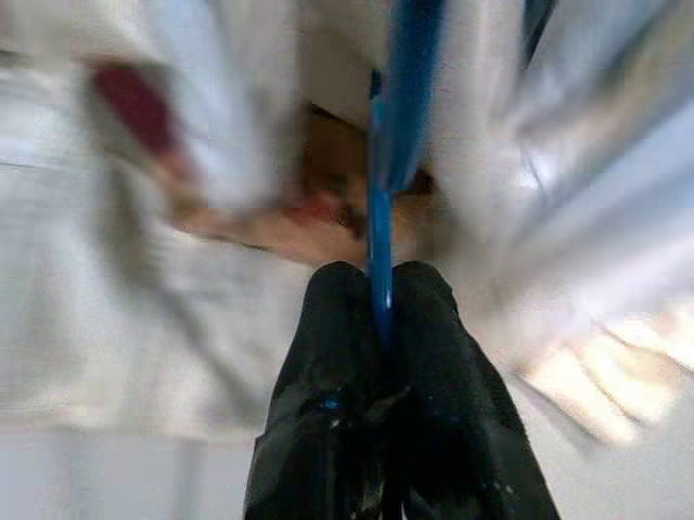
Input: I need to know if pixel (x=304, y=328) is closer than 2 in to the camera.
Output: no
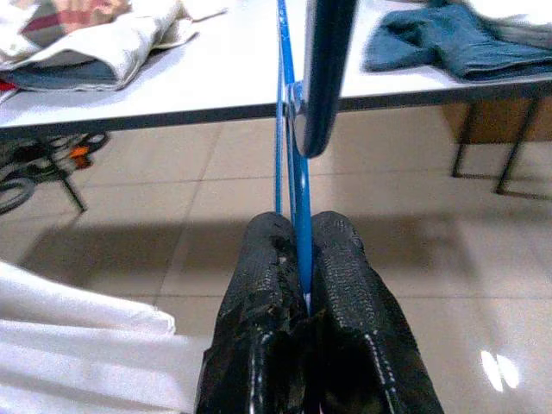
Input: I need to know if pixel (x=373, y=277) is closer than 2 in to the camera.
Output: no
